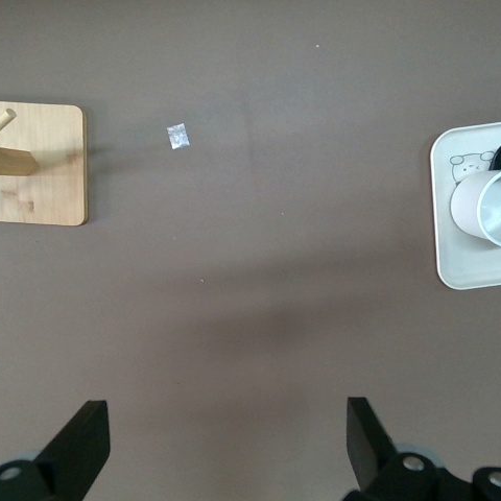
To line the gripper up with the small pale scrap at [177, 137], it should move 9.6 cm left and 18.7 cm up.
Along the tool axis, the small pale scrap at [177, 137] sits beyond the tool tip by 39.7 cm.
